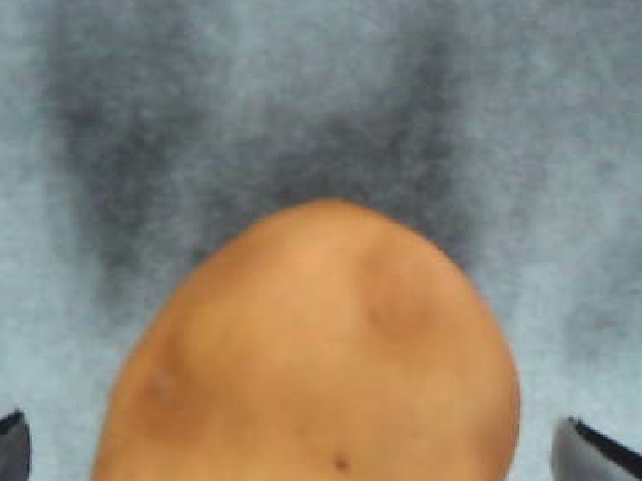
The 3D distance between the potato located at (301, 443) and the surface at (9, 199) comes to nine centimetres.
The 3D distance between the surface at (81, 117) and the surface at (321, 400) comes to eight centimetres.
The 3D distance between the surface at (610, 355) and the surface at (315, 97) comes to eight centimetres.
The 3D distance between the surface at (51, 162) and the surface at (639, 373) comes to twelve centimetres.
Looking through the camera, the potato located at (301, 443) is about ten centimetres away.
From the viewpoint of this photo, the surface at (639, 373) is fifteen centimetres away.
